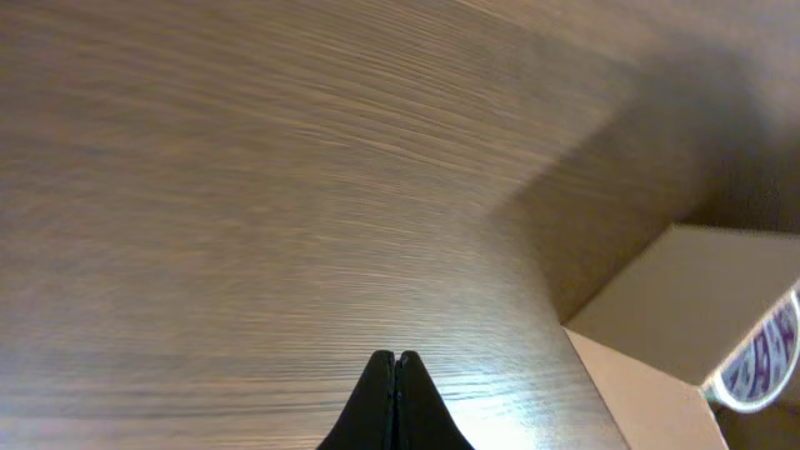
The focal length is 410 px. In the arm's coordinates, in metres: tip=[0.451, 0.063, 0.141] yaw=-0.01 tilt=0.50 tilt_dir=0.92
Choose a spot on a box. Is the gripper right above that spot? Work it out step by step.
Box: pixel (668, 323)
Where the gripper would land: (317, 267)
Gap right in the image ≈ 0.212 m
Gap up in the image ≈ -0.034 m
Image right, in the arm's axes = (cos(yaw), sin(yaw)) = (cos(-0.01), sin(-0.01)) = (1.000, -0.010)
Image up, in the arm's axes = (-sin(yaw), cos(yaw)) = (0.010, 1.000)
Move = gap right × image right + gap up × image up = 0.212 × (1.000, -0.010) + (-0.034) × (0.010, 1.000) = (0.212, -0.036) m
New position = tip + move = (0.451, 0.063) + (0.212, -0.036) = (0.663, 0.027) m
Distance to move = √(0.212² + (-0.036)²) = 0.215 m
Lined up (within 0.02 m)? 0.215 ≥ 0.02, so no
